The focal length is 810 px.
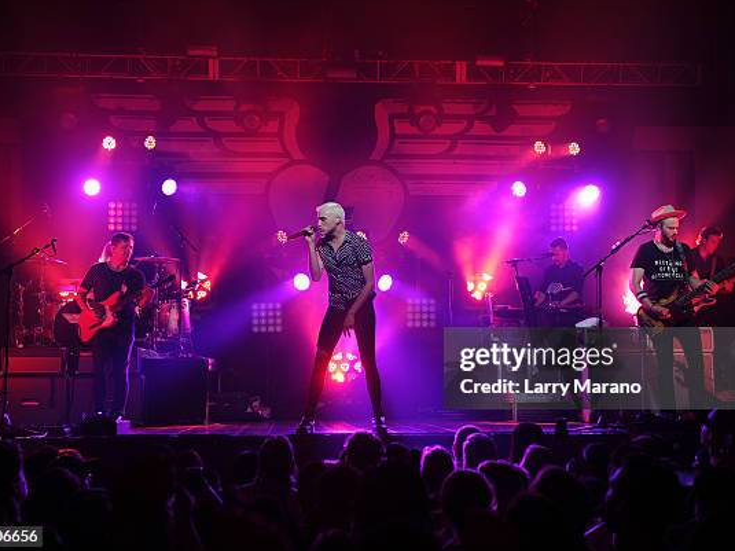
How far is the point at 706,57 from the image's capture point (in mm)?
13266

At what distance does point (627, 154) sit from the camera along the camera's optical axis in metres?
14.7

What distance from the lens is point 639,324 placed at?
367 inches

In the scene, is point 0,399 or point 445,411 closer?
point 0,399

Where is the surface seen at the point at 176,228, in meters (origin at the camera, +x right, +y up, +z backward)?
(-2.93, 0.72, -12.45)

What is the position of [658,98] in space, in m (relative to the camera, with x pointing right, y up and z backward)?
(5.05, 3.07, -14.05)

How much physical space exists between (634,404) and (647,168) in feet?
17.4

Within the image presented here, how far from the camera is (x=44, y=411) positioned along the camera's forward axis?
432 inches

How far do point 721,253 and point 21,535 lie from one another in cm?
1357

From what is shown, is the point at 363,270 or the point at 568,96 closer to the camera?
the point at 363,270

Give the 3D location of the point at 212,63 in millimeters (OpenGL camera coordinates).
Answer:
(-2443, 3330, -12765)

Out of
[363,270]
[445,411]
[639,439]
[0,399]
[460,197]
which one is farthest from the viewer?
[460,197]

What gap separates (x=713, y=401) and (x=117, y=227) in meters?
10.2

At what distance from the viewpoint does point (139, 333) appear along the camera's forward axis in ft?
34.9

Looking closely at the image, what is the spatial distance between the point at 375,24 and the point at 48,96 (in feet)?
17.7

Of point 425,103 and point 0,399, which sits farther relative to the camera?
point 425,103

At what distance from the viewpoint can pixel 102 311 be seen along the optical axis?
30.2ft

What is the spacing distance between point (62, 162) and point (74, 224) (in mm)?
1164

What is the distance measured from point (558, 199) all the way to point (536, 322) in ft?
14.3

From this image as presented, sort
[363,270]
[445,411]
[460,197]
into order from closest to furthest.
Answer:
1. [363,270]
2. [445,411]
3. [460,197]

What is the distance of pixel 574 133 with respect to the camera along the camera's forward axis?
13.4 m

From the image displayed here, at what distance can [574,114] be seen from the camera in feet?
44.1

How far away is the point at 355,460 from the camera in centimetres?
514
